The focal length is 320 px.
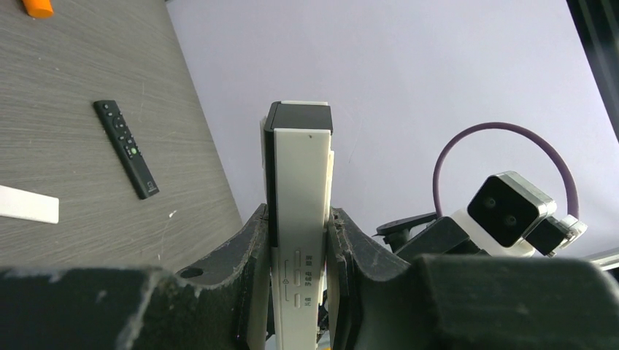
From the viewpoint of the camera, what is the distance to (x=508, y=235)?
0.222m

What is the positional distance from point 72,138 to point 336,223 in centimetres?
40.8

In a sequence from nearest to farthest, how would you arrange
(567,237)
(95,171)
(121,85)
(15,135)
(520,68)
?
(567,237) → (15,135) → (95,171) → (121,85) → (520,68)

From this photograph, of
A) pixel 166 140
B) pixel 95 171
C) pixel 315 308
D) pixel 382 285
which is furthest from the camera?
pixel 166 140

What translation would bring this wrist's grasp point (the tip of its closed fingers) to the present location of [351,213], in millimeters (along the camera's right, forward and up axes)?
(111, 666, -78)

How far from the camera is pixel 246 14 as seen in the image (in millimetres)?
830

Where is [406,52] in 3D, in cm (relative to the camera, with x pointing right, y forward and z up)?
(24.6, 79.1, 31.2)

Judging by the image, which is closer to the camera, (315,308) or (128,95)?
(315,308)

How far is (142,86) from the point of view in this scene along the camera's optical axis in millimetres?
575

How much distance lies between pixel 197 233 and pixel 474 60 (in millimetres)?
755

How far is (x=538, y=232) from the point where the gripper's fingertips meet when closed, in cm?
17.1

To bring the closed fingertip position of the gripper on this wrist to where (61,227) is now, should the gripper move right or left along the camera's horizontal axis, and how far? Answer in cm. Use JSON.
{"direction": "left", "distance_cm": 26.0}

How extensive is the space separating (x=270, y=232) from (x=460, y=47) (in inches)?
32.96

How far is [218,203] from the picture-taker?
0.717 m

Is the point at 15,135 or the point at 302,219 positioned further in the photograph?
the point at 15,135

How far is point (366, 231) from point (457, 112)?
376 millimetres

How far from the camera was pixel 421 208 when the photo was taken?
2.613 ft

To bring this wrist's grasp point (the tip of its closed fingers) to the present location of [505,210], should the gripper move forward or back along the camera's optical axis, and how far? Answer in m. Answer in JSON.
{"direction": "forward", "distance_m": 0.072}

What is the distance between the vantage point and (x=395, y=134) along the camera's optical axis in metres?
0.799

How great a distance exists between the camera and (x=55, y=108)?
0.375 metres

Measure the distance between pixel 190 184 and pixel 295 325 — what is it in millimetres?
521

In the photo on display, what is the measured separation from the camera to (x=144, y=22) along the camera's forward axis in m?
0.664

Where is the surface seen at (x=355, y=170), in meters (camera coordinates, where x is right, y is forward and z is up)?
(0.119, 0.811, 0.013)

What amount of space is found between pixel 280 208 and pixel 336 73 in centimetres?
75.3

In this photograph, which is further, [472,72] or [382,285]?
[472,72]

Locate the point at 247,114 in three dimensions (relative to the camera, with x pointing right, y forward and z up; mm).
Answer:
(-165, 835, 162)

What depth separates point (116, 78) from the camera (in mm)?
509
